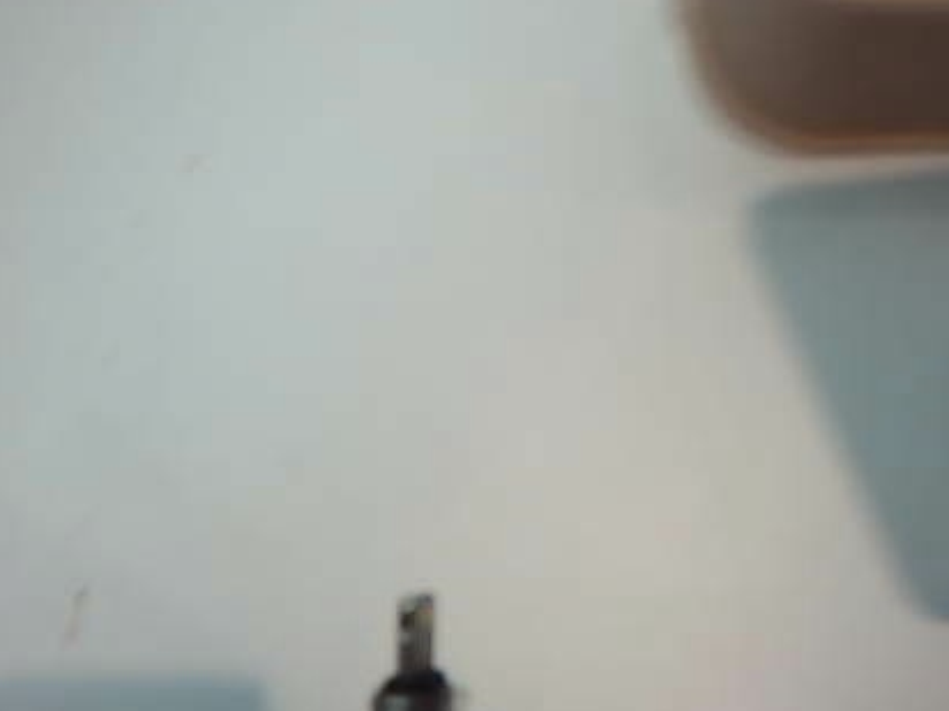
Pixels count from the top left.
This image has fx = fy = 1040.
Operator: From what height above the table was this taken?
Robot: It's 11.9 in up.
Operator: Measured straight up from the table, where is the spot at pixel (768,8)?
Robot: It's 1.6 in up.
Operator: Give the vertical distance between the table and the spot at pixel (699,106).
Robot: Its height is 0.0 in.
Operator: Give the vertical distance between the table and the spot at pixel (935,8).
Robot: Its height is 2.2 in.
